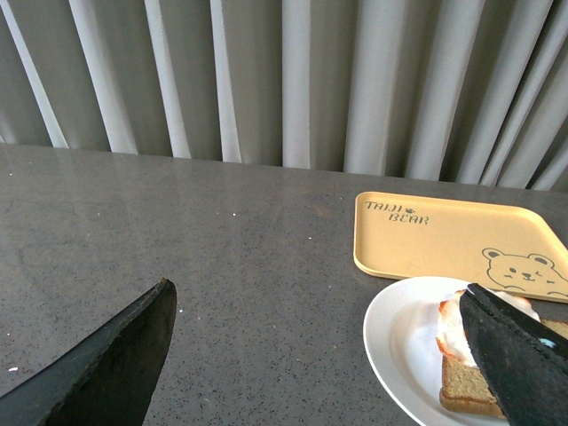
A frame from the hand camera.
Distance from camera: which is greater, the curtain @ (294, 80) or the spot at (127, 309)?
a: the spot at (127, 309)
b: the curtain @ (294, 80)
b: the curtain @ (294, 80)
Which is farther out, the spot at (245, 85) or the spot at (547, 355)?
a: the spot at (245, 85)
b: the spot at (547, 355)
a: the spot at (245, 85)
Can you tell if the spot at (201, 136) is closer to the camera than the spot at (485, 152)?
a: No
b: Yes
a: No
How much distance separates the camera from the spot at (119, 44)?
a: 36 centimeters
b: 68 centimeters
b: 68 centimeters
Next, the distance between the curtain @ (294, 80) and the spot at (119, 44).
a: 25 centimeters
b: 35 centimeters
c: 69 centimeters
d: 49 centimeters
b: 35 centimeters
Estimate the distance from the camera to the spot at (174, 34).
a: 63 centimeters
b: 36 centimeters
a: 63 centimeters
